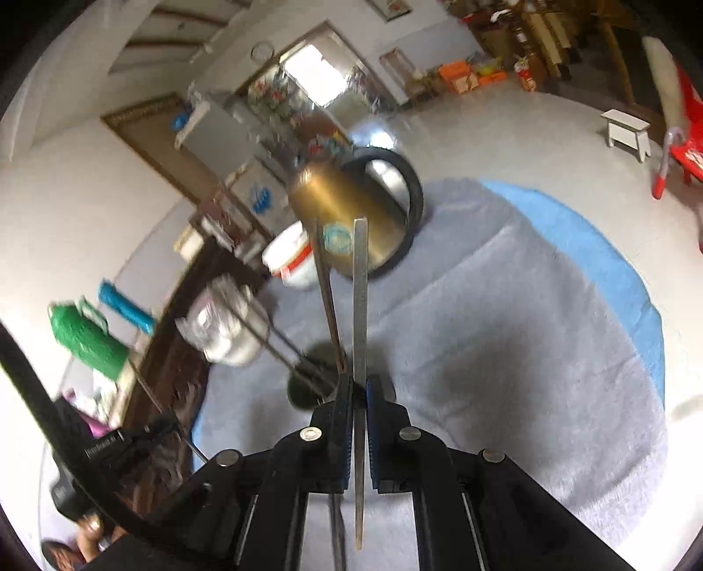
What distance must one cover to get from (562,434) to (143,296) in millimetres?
2010

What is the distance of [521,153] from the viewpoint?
131.5 cm

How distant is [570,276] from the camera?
222mm

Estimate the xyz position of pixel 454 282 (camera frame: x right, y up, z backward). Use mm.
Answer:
(131, 37, -343)

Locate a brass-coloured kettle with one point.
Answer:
(348, 218)

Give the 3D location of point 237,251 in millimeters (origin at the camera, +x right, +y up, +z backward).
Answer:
(-759, 371, -1580)

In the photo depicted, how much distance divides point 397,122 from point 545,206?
12.626ft

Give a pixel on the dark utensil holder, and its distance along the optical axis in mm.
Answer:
[308,382], 281 mm

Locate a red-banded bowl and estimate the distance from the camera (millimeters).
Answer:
[292,259], 481 millimeters

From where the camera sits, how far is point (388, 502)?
23.1cm

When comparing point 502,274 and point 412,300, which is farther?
point 412,300

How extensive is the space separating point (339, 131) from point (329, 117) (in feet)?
0.974

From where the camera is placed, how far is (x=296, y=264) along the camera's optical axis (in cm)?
48.5

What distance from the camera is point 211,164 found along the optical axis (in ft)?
7.572

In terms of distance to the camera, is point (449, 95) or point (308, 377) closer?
point (308, 377)

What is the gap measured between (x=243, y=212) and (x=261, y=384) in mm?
1275

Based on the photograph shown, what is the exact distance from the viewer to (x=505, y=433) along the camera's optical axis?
205 mm

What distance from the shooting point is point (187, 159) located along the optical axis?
2.122m

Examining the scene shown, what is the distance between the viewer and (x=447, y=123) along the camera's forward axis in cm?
223.9

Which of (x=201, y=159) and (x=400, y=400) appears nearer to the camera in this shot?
(x=400, y=400)
